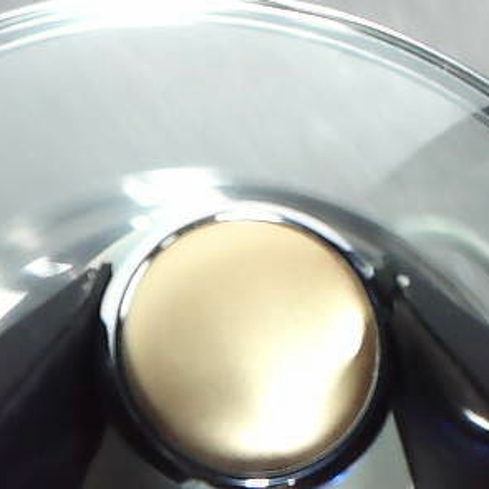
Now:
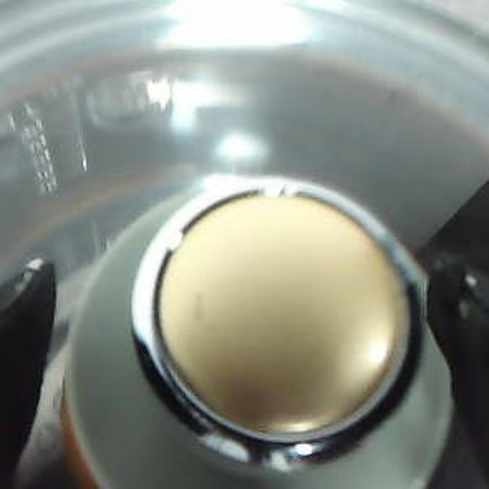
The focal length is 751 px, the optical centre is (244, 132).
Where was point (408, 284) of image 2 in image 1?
moved
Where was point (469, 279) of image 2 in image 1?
on the gripper
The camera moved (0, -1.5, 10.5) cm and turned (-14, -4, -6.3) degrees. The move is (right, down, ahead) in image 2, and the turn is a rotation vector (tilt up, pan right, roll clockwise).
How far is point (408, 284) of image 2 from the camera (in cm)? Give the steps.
In image 1: it moved, so can't triangulate
Depth by eye ≈ 12.3 cm
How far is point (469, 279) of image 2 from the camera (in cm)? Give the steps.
In image 1: it moves with the camera, so can't triangulate
Depth by eye ≈ 11.9 cm
